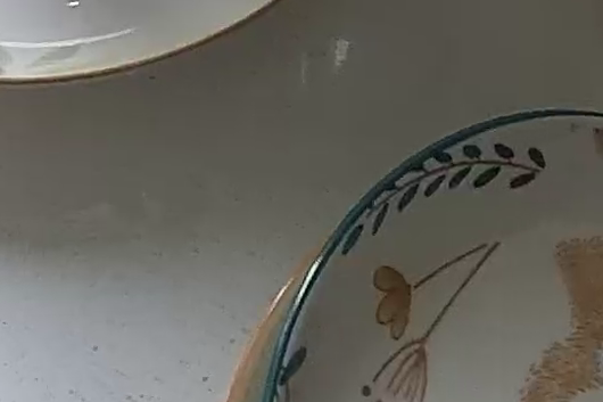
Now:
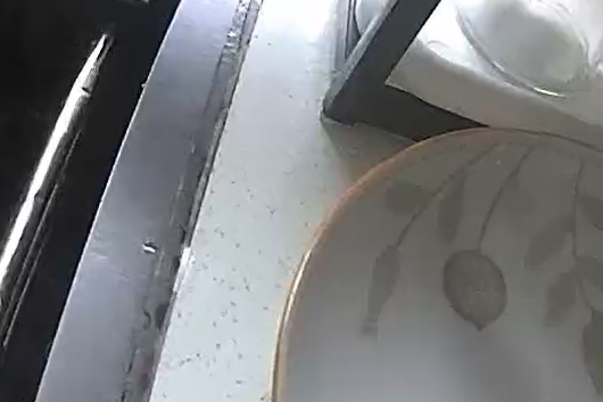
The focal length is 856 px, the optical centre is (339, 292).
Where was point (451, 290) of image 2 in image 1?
out of view
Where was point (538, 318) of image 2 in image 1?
out of view
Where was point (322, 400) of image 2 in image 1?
out of view
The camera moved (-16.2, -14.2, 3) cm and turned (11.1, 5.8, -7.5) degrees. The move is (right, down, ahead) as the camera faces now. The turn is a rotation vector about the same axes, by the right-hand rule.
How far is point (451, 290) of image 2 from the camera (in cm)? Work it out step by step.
In image 1: out of view, so can't triangulate
Depth ≈ 23.5 cm
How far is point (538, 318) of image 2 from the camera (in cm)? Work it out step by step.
In image 1: out of view, so can't triangulate
Depth ≈ 24.8 cm
